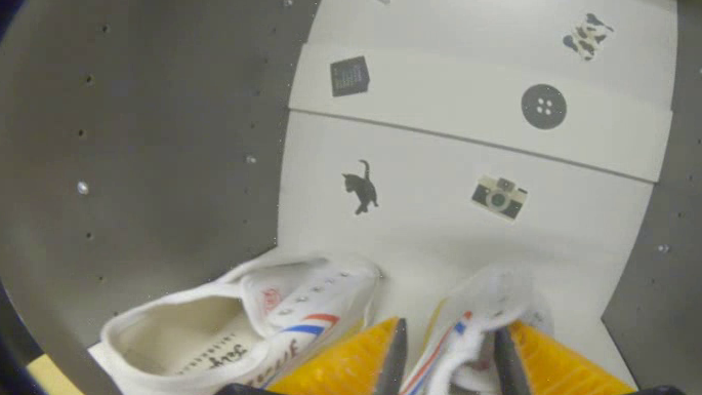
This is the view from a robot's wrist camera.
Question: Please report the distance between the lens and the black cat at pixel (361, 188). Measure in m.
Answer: It's about 0.306 meters away.

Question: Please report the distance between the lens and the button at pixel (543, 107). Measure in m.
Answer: It's about 0.230 meters away.

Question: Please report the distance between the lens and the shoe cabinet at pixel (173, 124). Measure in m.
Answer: It's about 0.200 meters away.

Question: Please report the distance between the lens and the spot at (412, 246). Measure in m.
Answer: It's about 0.296 meters away.

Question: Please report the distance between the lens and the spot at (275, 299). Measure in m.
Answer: It's about 0.190 meters away.

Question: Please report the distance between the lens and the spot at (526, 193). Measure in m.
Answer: It's about 0.247 meters away.

